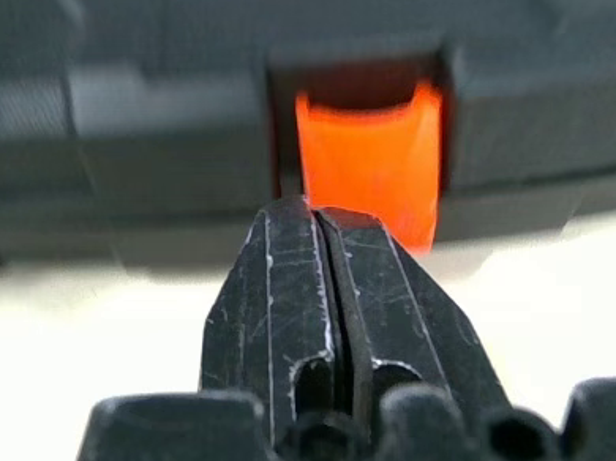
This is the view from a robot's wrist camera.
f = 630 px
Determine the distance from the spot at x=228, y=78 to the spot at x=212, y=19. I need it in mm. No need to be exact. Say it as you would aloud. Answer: Nineteen millimetres
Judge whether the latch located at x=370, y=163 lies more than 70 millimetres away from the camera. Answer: Yes
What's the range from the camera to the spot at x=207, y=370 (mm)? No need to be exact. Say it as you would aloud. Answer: Sixty-three millimetres
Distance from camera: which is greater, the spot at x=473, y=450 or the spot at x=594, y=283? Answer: The spot at x=594, y=283
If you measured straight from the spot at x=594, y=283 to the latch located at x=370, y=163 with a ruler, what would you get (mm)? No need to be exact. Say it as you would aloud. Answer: Seventy-two millimetres
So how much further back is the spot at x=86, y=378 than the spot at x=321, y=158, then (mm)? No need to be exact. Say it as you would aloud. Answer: Twenty-two millimetres
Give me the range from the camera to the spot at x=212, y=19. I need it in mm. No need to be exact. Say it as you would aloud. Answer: One hundred thirty millimetres
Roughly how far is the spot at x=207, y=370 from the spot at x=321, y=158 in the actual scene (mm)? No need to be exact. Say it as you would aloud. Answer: Sixty-five millimetres
